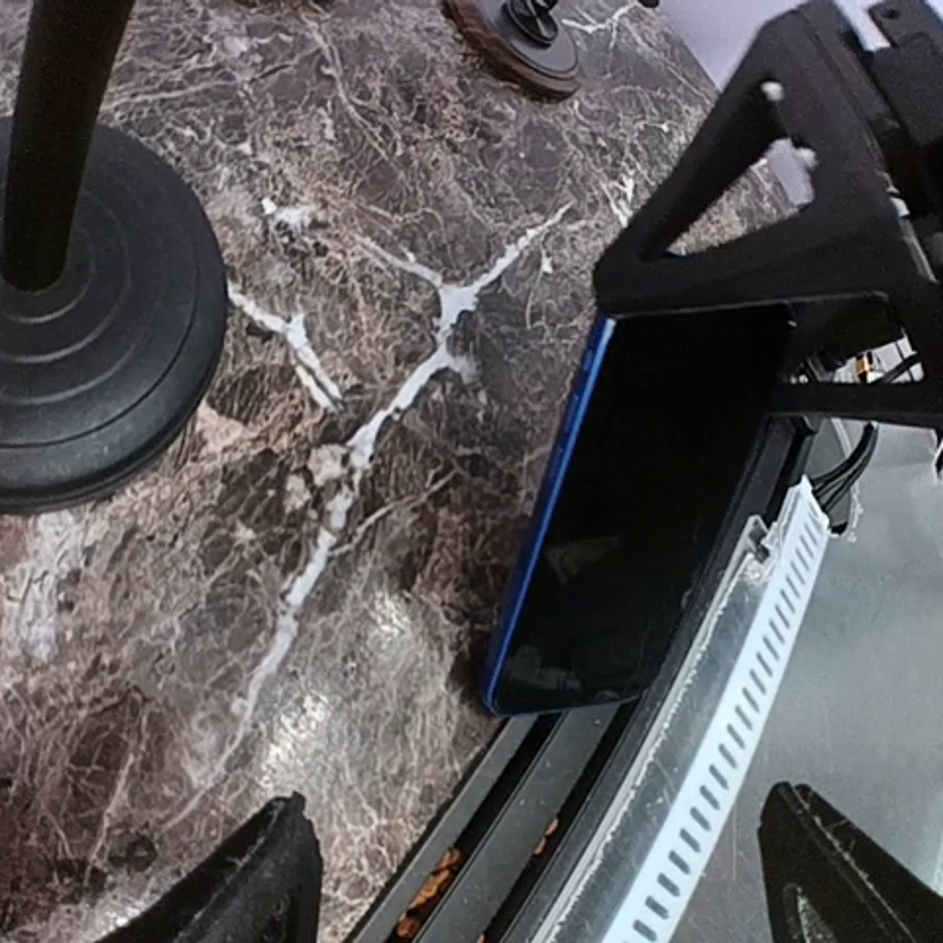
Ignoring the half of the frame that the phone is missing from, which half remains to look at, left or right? right
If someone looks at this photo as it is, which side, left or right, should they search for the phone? right
